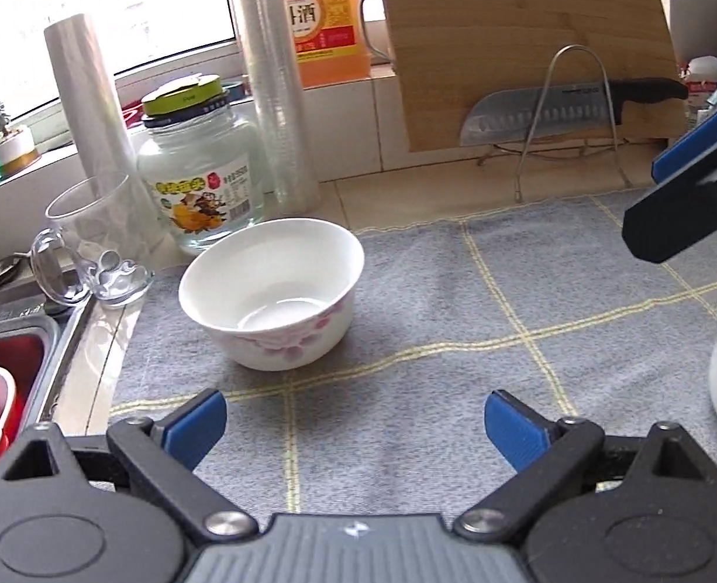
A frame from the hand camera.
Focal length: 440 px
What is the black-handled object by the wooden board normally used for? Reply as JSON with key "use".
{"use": "cutting food"}
How far does the camera sit from the floral bowl at [273, 293]? Roughly is fine.
approx. 30 cm
What's the depth to the grey cloth at [419, 308]? Roughly is fine.
approx. 28 cm
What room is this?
A kitchen.
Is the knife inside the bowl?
No, it isn't.
